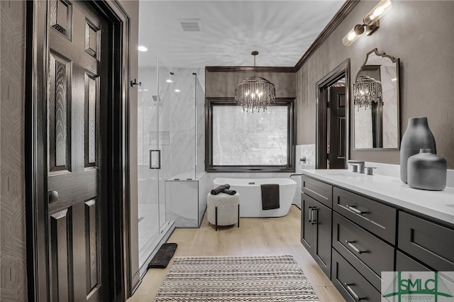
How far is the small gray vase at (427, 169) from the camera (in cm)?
128.0
